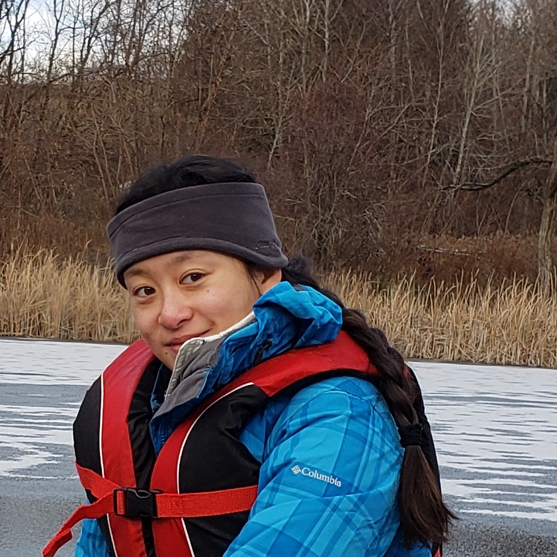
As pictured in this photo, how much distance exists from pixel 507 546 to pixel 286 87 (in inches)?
734

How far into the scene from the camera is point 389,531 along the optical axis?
58.4 inches

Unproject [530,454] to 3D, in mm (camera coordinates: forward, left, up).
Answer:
(6607, -1165, -817)

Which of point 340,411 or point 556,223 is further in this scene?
point 556,223

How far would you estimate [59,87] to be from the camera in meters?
23.5

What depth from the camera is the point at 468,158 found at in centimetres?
2741

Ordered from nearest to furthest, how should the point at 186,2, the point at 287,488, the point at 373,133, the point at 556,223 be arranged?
the point at 287,488, the point at 373,133, the point at 186,2, the point at 556,223

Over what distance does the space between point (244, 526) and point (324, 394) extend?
16 centimetres

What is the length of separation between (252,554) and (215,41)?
22144 mm

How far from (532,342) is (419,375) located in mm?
2567

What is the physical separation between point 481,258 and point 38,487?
18.5 m

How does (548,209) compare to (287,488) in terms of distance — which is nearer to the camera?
(287,488)

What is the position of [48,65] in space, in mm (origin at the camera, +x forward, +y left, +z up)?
(24323, 3891, 3582)

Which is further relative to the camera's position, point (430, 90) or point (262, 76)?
point (430, 90)

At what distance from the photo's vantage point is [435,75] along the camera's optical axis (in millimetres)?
27968

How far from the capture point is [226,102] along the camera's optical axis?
2229cm

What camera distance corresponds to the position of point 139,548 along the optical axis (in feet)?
5.03

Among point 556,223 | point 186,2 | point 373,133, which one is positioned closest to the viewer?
point 373,133

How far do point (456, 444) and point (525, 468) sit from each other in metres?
0.65

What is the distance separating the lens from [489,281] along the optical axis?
14.1 meters

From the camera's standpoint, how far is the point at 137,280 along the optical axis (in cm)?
165

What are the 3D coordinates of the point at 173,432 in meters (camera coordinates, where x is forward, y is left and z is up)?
(1.52, 0.11, -0.17)

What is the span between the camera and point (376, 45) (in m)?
25.0
